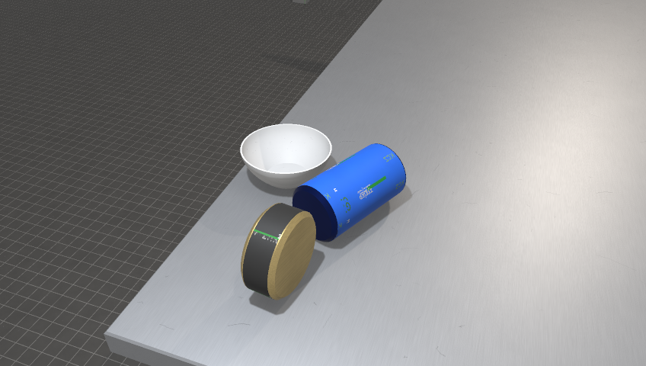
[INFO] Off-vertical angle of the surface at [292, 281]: 0°
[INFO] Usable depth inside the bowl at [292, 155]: 41mm
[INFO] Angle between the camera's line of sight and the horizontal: 37°
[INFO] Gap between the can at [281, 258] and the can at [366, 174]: 18mm
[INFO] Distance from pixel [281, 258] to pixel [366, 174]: 150mm
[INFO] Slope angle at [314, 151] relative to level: 54°
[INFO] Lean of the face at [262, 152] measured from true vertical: 38°
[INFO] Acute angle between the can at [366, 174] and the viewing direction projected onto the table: 44°
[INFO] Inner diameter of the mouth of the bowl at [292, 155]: 106mm
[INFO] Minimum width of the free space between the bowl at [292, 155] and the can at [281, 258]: 76mm
